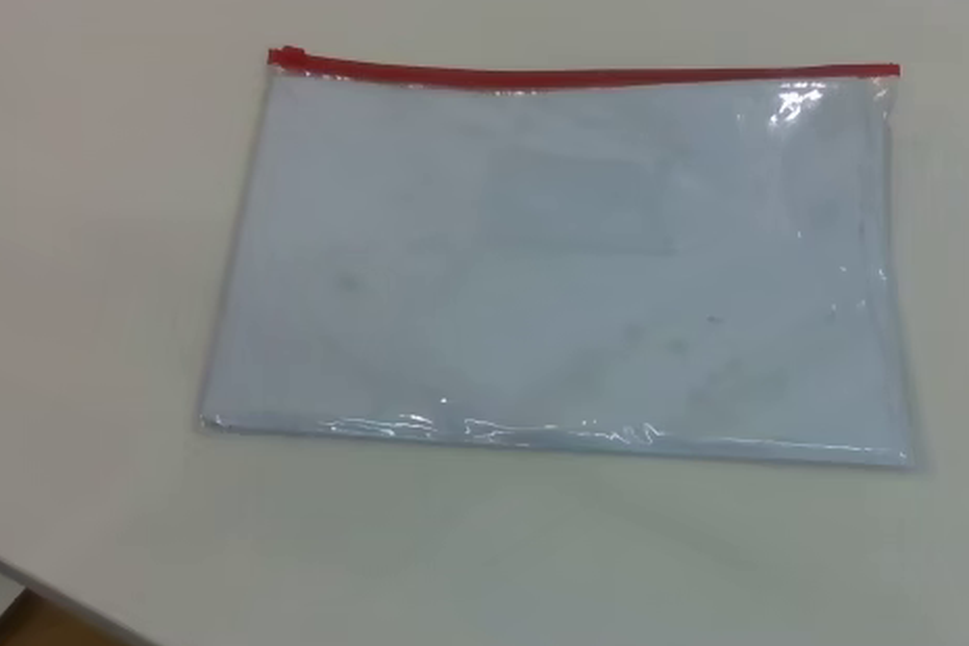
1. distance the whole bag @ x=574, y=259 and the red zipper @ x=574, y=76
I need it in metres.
0.127 metres
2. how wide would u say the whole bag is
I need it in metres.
0.317 metres
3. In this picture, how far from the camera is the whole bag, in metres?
0.613 metres
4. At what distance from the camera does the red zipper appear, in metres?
0.678 metres
